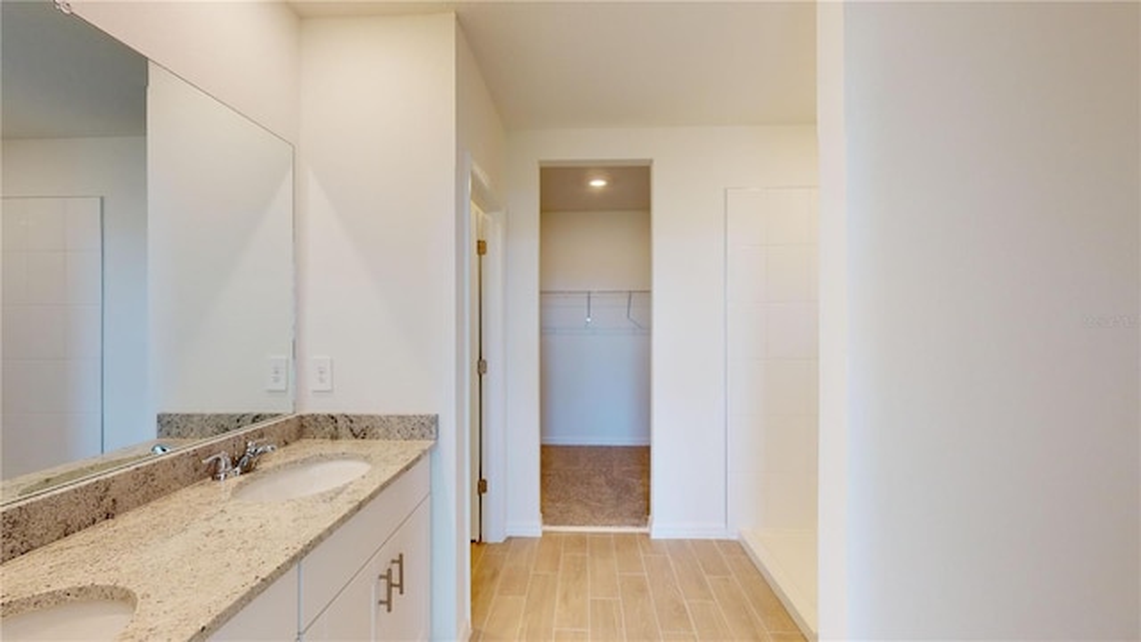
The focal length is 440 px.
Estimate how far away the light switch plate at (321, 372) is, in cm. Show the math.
Edge pixels: (320, 356), (321, 392)
Actual size ≈ 13.7 cm
Apparent size = √((321 - 320)² + (392 - 356)²) = 36 px
Distance from the camera = focal length × actual size / apparent size = 440 × 13.7 / 36 = 167.4 cm
